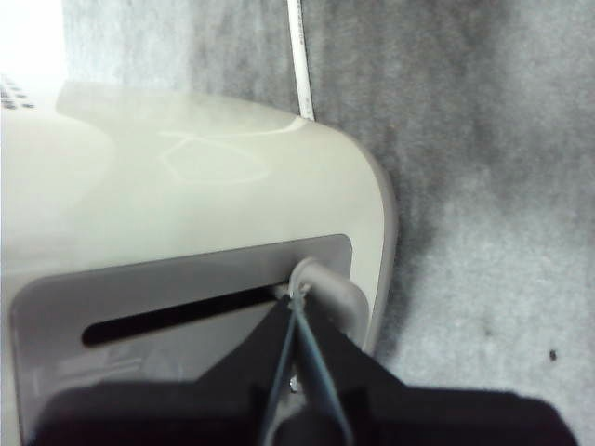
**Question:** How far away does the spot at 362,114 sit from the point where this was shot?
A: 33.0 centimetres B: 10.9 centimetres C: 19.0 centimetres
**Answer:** C

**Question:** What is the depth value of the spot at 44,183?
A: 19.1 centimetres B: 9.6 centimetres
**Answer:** B

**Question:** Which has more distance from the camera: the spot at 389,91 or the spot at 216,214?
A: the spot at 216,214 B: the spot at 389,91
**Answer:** B

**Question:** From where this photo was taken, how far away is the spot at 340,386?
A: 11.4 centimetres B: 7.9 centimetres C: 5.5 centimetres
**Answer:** B

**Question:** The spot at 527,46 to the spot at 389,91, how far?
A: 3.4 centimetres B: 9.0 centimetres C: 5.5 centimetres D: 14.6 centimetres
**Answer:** C

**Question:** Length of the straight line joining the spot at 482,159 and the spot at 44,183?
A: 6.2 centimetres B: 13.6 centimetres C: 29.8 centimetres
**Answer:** B

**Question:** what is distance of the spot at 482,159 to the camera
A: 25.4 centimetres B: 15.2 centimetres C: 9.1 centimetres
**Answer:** B

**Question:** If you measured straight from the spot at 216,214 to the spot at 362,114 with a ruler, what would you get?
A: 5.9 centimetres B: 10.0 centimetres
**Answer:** B

